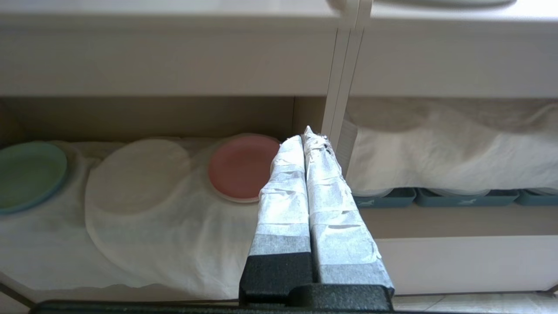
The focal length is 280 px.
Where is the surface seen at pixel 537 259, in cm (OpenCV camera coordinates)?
(71.1, 28.1, 77.2)

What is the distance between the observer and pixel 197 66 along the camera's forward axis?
12.94 inches

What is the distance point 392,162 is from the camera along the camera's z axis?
595 millimetres

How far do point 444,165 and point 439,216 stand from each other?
16.8cm

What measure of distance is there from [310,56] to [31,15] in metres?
0.290

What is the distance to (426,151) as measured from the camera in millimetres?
575

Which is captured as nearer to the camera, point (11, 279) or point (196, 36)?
point (196, 36)

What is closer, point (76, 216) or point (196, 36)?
point (196, 36)

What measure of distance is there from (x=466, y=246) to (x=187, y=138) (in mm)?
780

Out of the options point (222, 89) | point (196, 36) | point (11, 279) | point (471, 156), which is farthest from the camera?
point (11, 279)

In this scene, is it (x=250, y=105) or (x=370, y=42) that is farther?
(x=250, y=105)

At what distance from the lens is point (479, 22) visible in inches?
12.09

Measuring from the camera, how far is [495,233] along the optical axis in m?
0.673

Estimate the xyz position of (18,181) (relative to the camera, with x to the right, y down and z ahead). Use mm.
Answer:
(-614, 54, 646)

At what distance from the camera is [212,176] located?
2.112 feet

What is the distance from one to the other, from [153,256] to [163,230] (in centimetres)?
8.4

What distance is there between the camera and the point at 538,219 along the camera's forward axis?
71.6 centimetres

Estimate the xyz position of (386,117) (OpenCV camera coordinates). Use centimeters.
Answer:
(21.1, -8.3, 56.4)

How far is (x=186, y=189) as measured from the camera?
64.4 cm

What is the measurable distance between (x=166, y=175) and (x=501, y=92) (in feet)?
2.183

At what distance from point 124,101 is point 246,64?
56.1cm

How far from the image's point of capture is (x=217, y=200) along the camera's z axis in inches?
24.42

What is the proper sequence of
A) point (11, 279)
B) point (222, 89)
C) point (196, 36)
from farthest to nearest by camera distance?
1. point (11, 279)
2. point (222, 89)
3. point (196, 36)
